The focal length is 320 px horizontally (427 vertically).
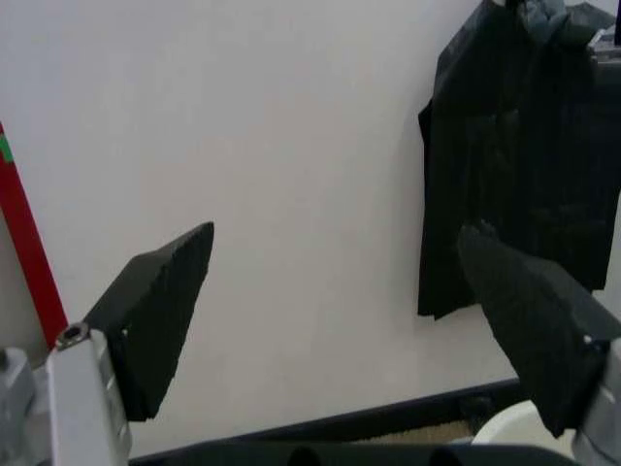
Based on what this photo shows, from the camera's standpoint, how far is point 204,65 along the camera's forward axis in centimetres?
44.4

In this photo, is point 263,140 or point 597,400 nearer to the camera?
point 597,400

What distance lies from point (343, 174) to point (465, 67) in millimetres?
200

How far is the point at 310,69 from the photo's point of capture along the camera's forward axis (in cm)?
45.7

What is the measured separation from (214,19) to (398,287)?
429mm

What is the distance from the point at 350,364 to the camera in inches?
23.00

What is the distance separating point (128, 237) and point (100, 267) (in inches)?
2.48

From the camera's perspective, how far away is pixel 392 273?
21.48 inches

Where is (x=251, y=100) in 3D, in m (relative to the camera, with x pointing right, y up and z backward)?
(-0.085, 0.150, -0.460)

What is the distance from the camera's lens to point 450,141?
17.94 inches

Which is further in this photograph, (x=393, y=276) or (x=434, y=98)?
(x=393, y=276)

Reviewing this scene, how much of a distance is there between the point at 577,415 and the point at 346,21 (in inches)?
17.81

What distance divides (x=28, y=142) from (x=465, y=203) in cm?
65.3

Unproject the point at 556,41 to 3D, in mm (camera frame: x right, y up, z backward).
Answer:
(343, 203, -431)

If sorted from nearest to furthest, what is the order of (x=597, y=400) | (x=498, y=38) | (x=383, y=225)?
(x=597, y=400) < (x=498, y=38) < (x=383, y=225)

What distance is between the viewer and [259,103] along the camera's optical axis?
46.2 centimetres

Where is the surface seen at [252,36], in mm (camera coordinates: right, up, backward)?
(-80, 212, -440)

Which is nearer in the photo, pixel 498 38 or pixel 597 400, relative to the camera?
pixel 597 400

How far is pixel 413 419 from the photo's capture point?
24.30 inches

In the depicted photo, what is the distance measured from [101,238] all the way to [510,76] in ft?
2.091

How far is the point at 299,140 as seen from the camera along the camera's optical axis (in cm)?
48.0

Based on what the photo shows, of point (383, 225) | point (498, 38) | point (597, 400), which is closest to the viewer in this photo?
point (597, 400)

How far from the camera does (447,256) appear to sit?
1.633ft
